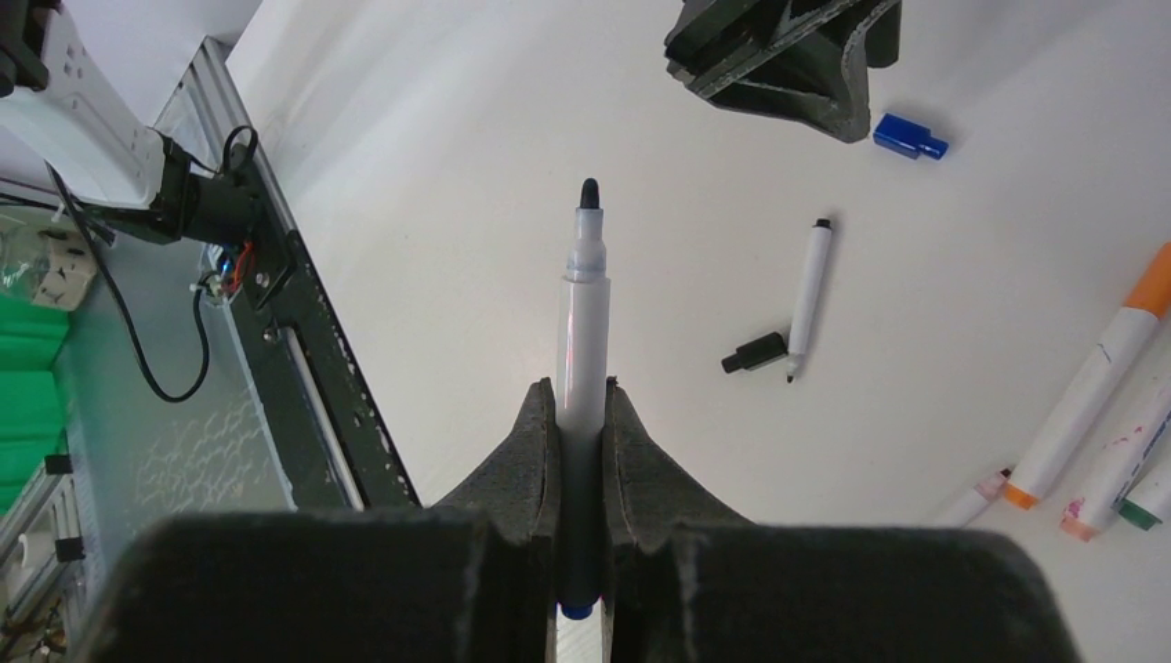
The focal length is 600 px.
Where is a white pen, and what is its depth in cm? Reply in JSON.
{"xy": [823, 231], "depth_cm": 30.5}
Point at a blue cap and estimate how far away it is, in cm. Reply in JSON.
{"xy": [905, 137], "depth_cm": 28.9}
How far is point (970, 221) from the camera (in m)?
0.28
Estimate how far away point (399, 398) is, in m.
0.46
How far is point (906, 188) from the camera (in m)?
0.29
